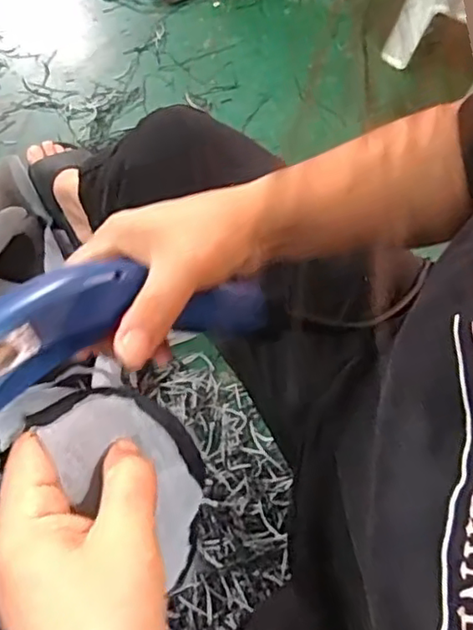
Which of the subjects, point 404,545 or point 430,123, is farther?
point 430,123

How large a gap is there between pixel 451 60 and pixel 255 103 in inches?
14.73

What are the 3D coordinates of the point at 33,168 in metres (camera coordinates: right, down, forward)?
(-0.311, -0.228, 0.900)

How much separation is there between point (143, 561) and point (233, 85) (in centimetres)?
95.6

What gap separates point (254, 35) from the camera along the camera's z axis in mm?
1103

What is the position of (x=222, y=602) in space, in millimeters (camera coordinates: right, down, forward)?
(-16, 300, 721)

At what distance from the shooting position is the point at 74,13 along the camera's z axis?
111.6cm

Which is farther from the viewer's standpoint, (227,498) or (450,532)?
(227,498)

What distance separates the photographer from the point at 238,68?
107.2cm

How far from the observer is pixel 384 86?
3.498ft

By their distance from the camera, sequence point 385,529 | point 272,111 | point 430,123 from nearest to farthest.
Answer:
point 385,529 < point 430,123 < point 272,111

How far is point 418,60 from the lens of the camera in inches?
41.60

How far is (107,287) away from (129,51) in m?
0.935

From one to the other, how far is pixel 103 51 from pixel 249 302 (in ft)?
3.000

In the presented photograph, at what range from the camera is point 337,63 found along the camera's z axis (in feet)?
3.541

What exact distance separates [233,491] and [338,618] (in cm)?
42.0

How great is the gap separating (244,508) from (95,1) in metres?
0.968

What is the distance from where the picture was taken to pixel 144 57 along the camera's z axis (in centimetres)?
108.6

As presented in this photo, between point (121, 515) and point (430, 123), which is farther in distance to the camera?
point (430, 123)

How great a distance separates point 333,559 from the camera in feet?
1.287

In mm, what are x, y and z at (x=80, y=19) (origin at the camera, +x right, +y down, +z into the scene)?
(-309, -585, 1112)

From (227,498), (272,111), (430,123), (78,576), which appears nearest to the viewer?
(78,576)

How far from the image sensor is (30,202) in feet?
2.950
